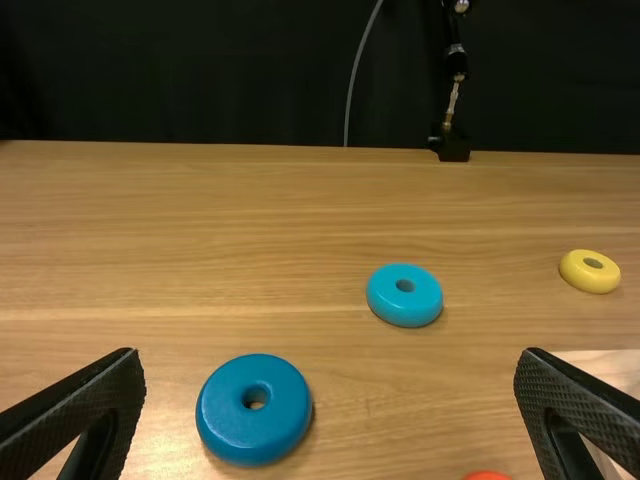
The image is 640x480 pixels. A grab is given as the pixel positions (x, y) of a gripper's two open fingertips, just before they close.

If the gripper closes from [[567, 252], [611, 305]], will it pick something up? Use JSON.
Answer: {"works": true}

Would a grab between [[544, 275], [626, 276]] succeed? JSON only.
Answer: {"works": true}

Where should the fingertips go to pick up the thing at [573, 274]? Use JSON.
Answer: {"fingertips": [[548, 260], [628, 295]]}

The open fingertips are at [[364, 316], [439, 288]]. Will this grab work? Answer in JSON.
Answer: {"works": true}

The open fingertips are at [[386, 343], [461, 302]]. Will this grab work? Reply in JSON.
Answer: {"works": false, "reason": "slips"}

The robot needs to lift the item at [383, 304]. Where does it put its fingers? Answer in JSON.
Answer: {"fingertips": [[354, 287], [454, 314]]}

